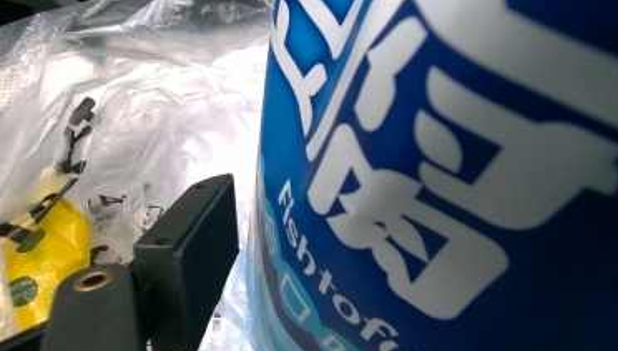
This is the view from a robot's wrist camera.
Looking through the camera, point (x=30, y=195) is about 15.7 cm away.
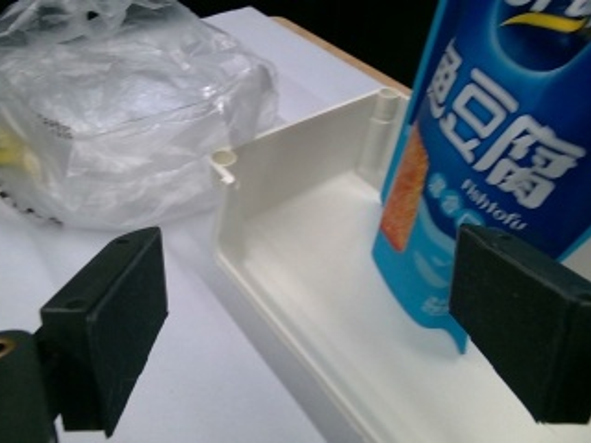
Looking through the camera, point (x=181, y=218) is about 33.9 cm away.
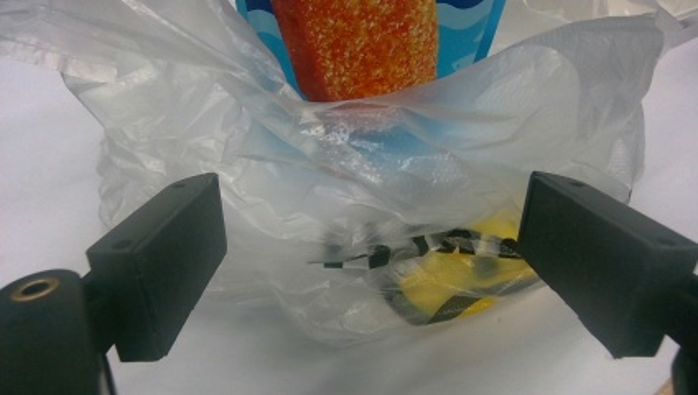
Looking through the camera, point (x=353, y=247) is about 10.1 cm away.
